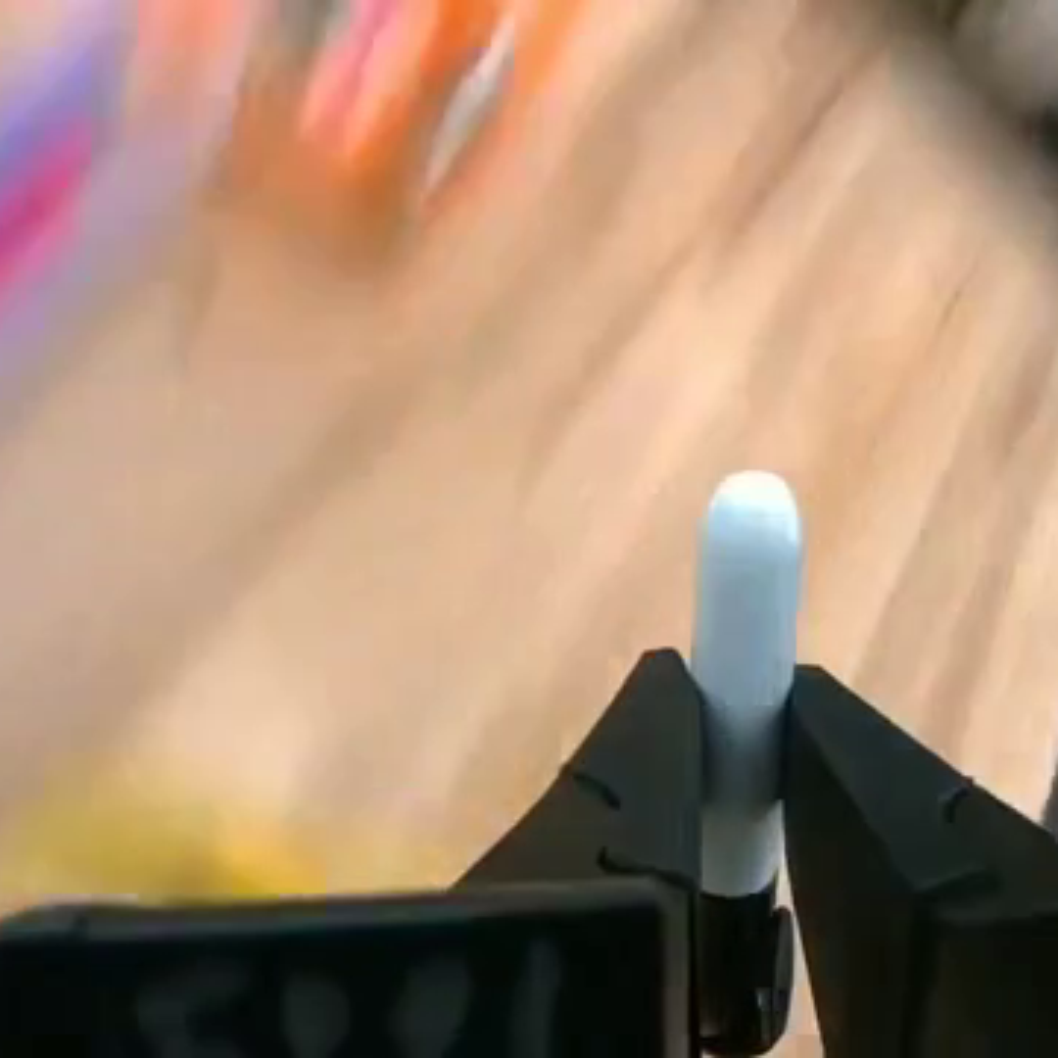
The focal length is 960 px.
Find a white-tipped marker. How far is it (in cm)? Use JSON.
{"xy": [747, 674], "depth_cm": 9.5}
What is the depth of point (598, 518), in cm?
40.4
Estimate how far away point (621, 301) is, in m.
0.447
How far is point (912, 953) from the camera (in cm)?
6.1
